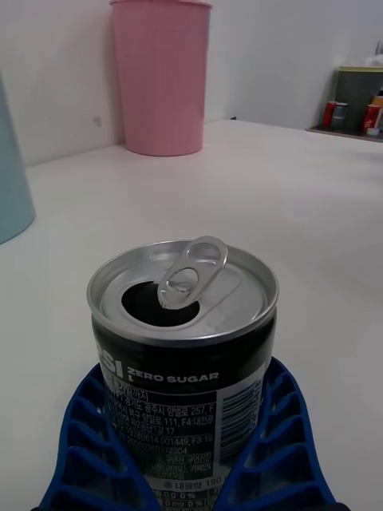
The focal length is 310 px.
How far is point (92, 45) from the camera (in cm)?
51.7
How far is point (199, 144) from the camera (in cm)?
58.9
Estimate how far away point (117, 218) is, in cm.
35.5
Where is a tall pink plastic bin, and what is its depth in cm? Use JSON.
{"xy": [163, 75], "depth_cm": 49.5}
